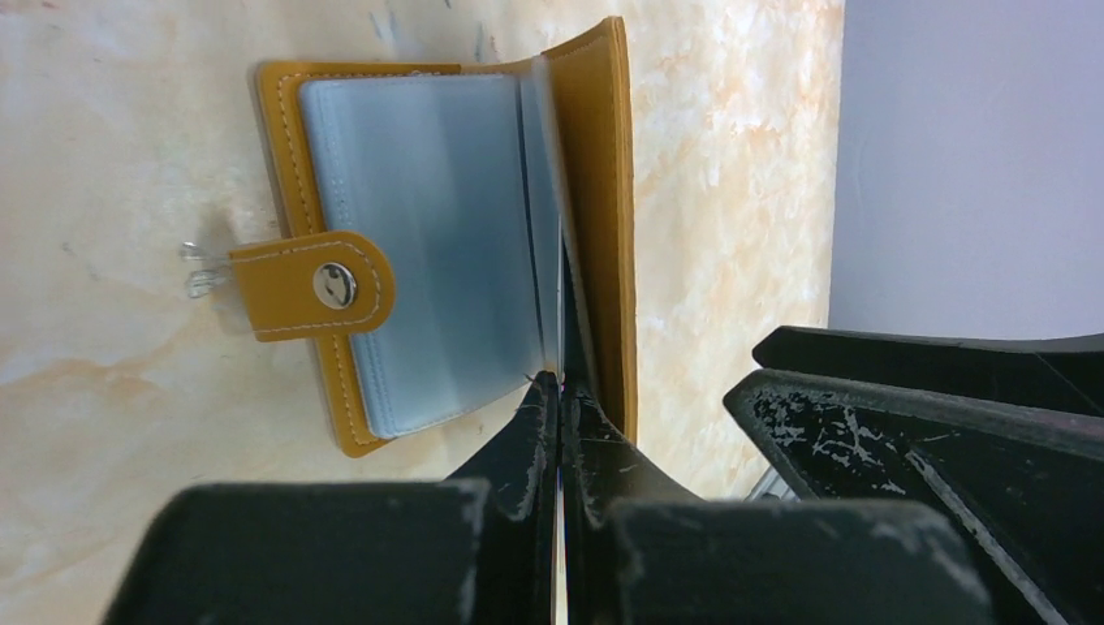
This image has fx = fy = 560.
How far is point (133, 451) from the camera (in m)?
0.12
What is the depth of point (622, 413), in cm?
13.0
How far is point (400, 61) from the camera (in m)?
0.15
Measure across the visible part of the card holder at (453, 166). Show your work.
True size ≈ 9.0 cm
Edges: (230, 255), (630, 227)
Size in the image = √((630 − 230)² + (255 − 227)²) = 401 px
